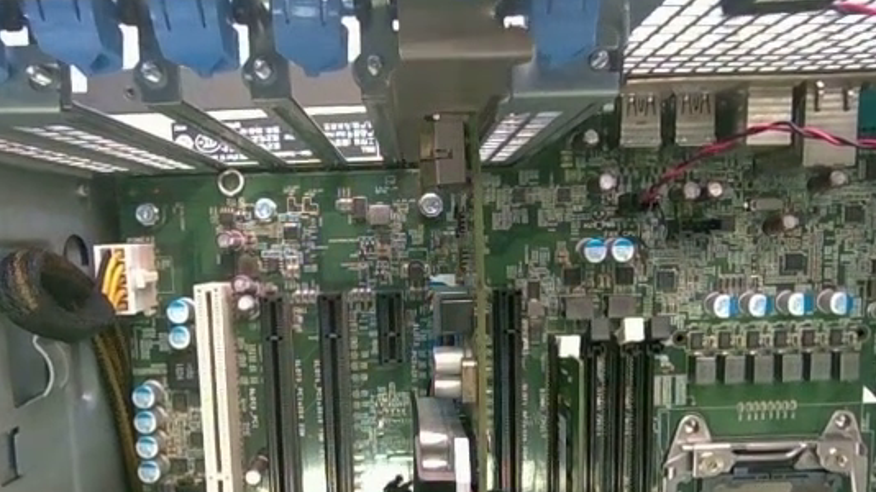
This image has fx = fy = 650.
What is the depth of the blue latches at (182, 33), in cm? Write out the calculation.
Actual span ≈ 1.3 cm
Edge pixels: (155, 39), (232, 23)
Span in pixels = √((232 - 155)² + (39 - 23)²) = 79 px
Depth = focal length × actual span / span in pixels = 650 × 1.3 / 79 = 10.7 cm
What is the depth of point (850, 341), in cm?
23.1
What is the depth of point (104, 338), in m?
0.222
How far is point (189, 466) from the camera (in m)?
0.235
